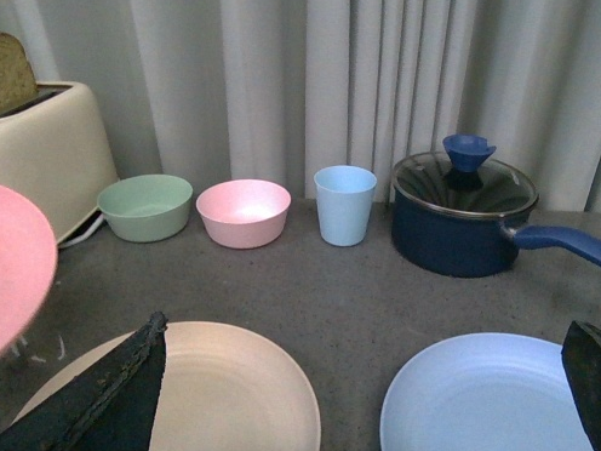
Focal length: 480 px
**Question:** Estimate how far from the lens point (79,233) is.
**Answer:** Around 615 millimetres.

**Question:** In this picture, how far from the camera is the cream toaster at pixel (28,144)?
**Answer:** Around 519 millimetres.

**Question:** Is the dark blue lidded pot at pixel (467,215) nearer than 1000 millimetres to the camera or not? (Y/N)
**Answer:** Y.

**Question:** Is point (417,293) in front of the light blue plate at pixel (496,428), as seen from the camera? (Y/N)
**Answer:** N.

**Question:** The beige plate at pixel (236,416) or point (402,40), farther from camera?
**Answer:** Point (402,40).

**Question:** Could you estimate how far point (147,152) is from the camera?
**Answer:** Around 729 millimetres.

